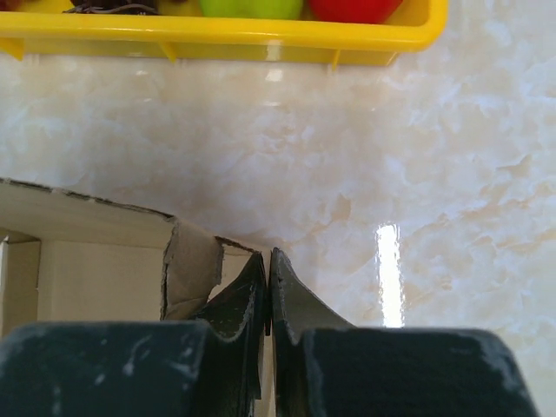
Question: What depth does the camera see point x=462, y=315 at, in centimeters?
Answer: 25.8

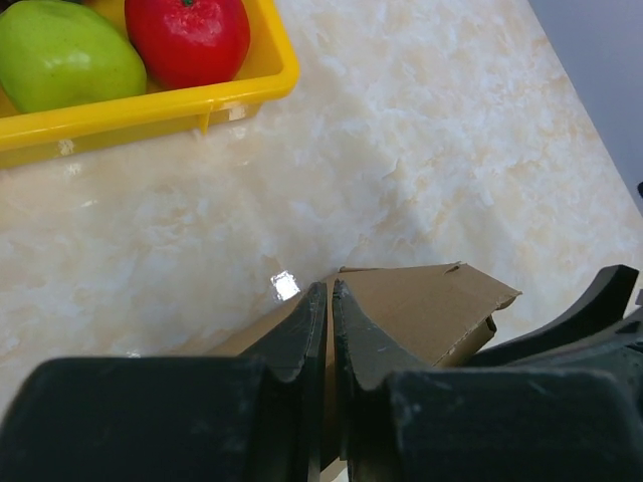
Question: What depth does the camera see point x=537, y=16 at, in centimeters?
Answer: 46.8

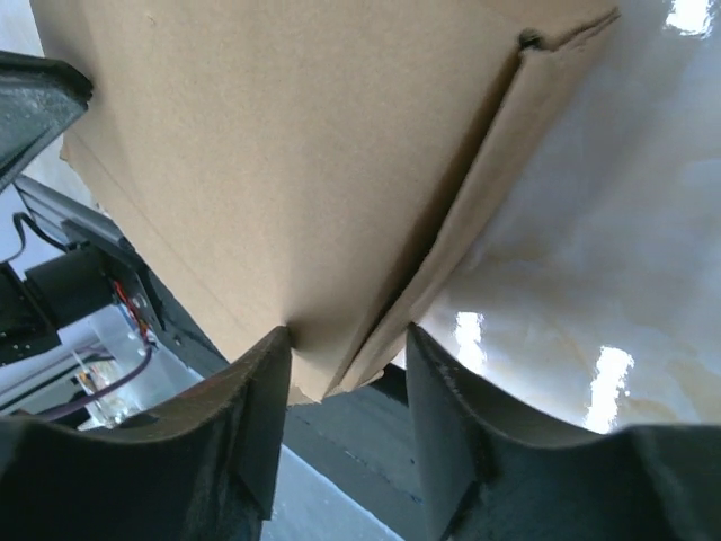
Question: What depth does the camera see the box at x=283, y=147 at, in centimeters?
Answer: 12.0

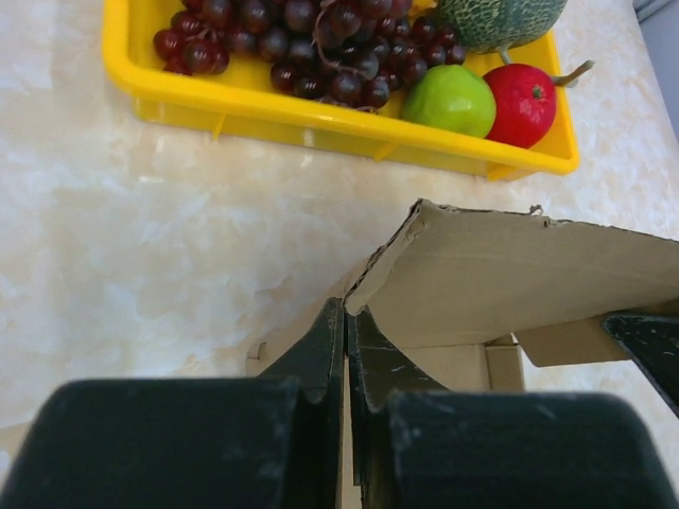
Question: What depth does the camera see point x=335, y=233 at, in centimeters?
Answer: 31.0

